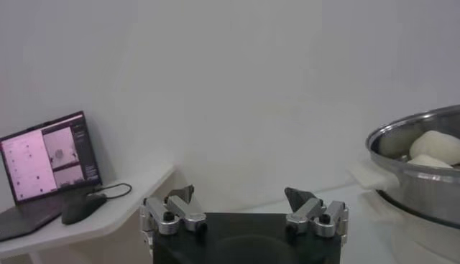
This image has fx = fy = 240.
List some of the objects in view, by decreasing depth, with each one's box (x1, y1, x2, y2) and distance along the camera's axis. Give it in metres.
- black laptop: [0, 111, 101, 241], 0.792 m
- black computer mouse: [62, 194, 107, 225], 0.525 m
- white steamed bun: [408, 154, 452, 169], 0.363 m
- silver steamer pot: [366, 105, 460, 229], 0.278 m

